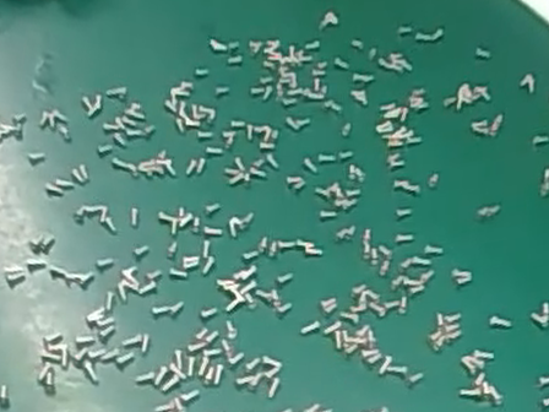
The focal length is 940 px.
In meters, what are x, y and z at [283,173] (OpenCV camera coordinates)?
(0.002, -0.008, 0.248)

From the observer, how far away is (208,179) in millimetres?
249

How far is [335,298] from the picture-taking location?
21.5cm

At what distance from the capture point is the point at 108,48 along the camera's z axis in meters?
0.303

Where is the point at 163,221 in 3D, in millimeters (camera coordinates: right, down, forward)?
(-28, 4, 236)

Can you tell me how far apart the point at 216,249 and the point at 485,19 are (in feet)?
0.420

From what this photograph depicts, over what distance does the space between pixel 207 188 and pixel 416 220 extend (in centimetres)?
5.5

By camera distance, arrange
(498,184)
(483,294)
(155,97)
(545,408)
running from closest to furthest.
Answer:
(545,408) < (483,294) < (498,184) < (155,97)

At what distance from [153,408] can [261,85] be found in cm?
11.3

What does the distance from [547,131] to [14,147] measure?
0.486 feet

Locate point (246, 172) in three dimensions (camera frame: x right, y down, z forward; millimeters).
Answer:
(-7, -9, 248)

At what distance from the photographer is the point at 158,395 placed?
199 mm

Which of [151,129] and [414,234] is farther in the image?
[151,129]

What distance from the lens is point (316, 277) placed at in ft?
0.732

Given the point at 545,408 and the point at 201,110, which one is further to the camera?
the point at 201,110

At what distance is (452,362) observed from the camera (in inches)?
8.09

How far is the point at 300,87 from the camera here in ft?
0.905

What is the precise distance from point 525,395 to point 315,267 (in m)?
0.057

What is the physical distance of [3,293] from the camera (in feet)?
0.726

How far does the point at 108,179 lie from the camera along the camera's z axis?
0.822 ft

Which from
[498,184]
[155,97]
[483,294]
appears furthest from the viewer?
[155,97]

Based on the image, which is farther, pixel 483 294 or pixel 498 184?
pixel 498 184
